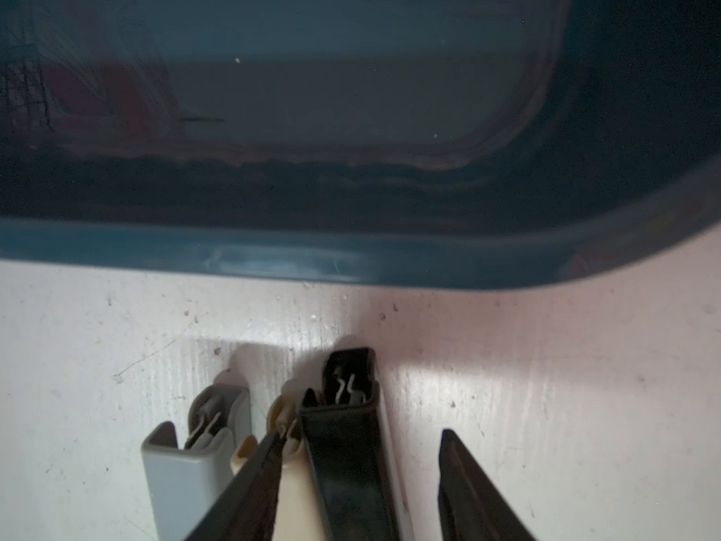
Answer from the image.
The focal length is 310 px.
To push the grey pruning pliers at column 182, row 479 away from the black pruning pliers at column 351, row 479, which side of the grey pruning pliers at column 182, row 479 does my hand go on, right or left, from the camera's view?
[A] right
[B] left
A
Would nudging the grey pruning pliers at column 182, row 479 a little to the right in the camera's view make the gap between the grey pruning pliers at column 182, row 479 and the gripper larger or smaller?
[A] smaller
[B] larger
A
